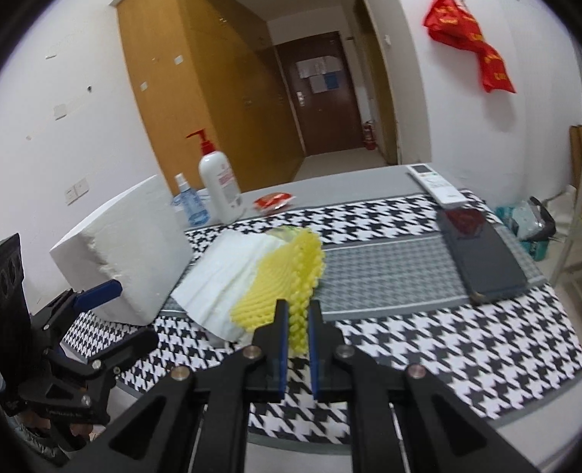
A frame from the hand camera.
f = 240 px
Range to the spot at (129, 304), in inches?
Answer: The camera is 9.6 inches from the spot at (129, 304).
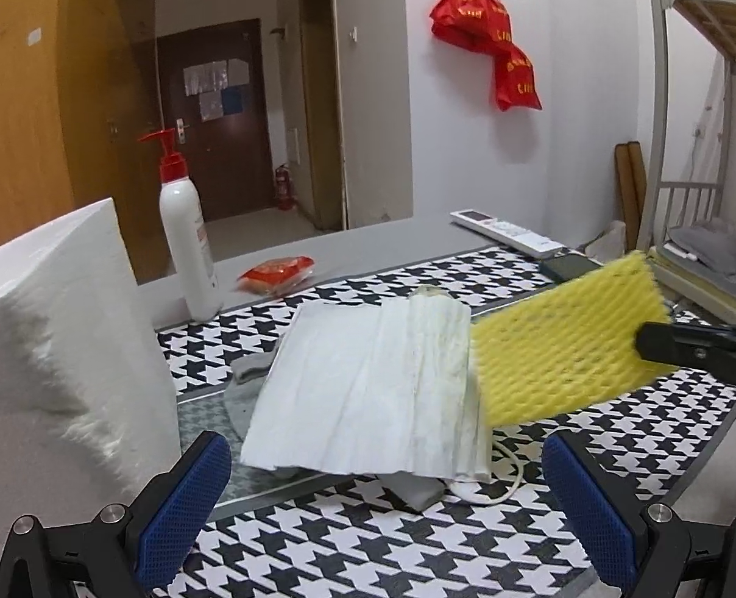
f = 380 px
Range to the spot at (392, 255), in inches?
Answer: The camera is 18.8 inches from the spot at (392, 255).
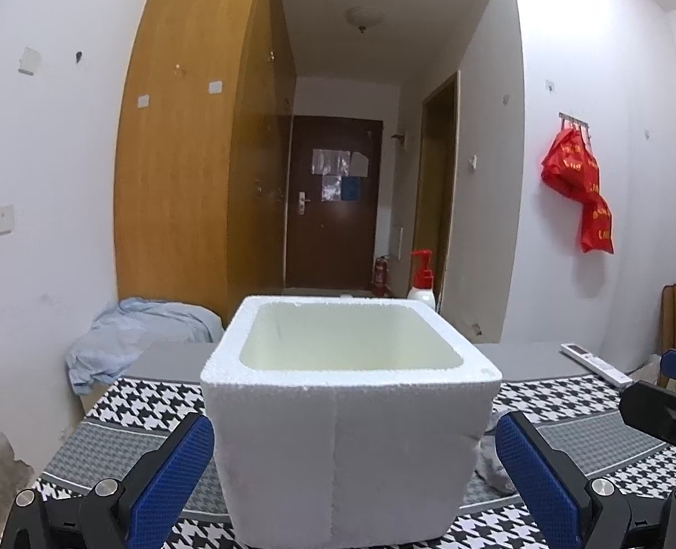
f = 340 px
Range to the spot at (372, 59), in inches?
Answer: The camera is 117.5 inches from the spot at (372, 59).
